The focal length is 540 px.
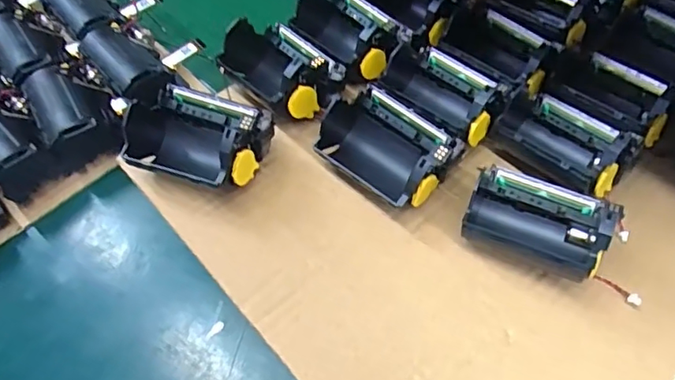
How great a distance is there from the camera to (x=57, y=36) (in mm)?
415

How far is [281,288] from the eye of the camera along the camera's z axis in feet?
0.925

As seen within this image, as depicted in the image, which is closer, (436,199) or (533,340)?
(533,340)

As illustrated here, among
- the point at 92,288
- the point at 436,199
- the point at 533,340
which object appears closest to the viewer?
the point at 533,340

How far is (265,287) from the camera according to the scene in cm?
28.2

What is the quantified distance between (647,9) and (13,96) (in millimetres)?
440

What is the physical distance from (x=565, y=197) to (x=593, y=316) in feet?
0.206

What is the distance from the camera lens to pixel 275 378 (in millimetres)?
313

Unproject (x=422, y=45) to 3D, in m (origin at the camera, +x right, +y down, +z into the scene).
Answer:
(0.056, -0.095, 0.352)

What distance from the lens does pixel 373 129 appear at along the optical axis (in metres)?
0.325

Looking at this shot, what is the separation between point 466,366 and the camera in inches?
10.32

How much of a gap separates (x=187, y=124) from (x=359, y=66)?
110mm

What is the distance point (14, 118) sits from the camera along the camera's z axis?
36.2 centimetres

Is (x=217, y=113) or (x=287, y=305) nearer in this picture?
(x=287, y=305)

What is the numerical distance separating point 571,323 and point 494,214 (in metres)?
0.068

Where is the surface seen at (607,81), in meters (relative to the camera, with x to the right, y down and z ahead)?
(0.176, -0.071, 0.349)

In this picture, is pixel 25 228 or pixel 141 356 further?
pixel 25 228

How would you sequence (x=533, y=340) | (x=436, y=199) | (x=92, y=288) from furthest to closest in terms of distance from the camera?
(x=92, y=288) → (x=436, y=199) → (x=533, y=340)

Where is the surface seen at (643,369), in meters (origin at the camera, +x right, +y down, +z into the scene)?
(0.149, 0.087, 0.264)

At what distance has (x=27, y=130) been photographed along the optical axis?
355 millimetres

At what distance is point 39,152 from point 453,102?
0.870ft

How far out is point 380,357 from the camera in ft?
0.866

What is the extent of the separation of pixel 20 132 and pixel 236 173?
160 mm
